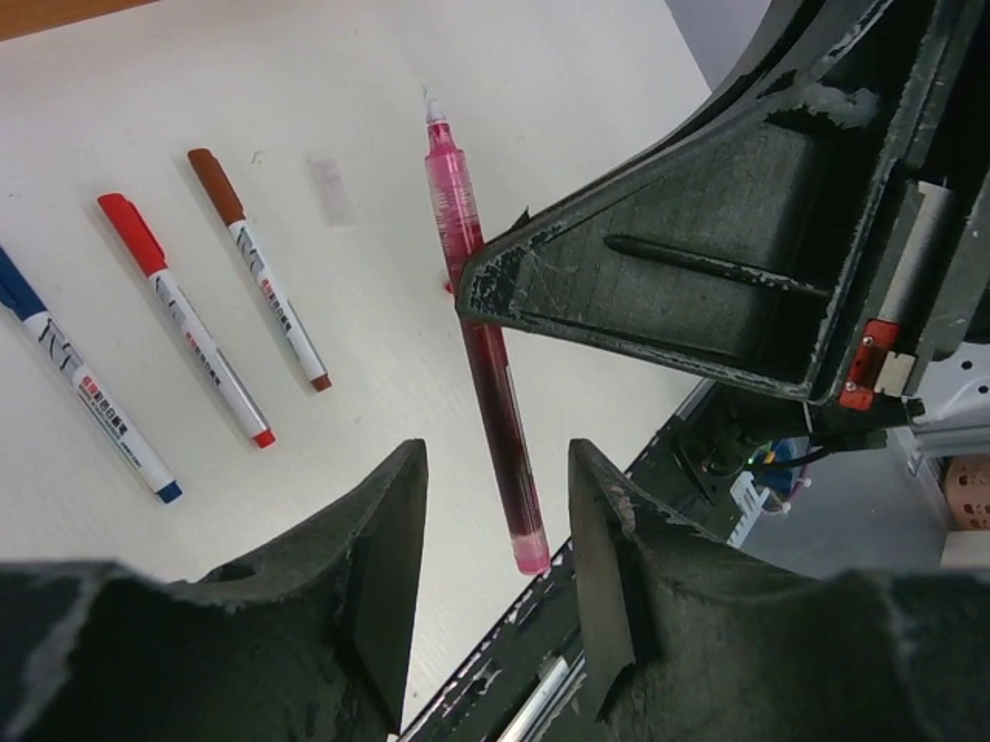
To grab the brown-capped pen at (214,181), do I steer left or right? left
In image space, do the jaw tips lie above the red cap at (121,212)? no
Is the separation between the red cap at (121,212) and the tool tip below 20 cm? no
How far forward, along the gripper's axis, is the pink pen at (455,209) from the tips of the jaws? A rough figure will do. about 3 cm
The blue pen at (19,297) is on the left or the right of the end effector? left
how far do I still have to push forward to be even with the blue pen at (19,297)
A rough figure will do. about 11 cm
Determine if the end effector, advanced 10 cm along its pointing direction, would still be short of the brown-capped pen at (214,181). yes
